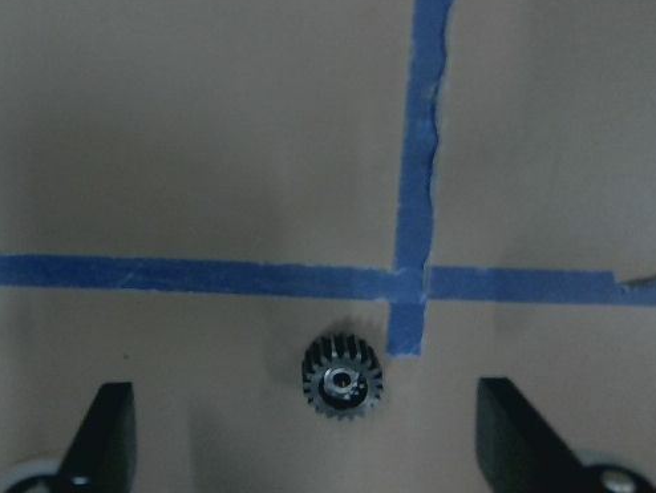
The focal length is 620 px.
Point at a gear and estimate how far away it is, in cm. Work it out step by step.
Position in the image: (340, 367)
Edge pixels: (338, 335), (345, 417)
Size in pixels = sqrt((345 - 338)^2 + (417 - 335)^2) = 82 px
Physical size ≈ 2.2 cm
Distance = focal length * physical size / size in pixels = 620 * 2.2 / 82 = 16.6 cm
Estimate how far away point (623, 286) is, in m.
0.17
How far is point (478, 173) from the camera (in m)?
0.16
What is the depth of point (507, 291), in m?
0.17
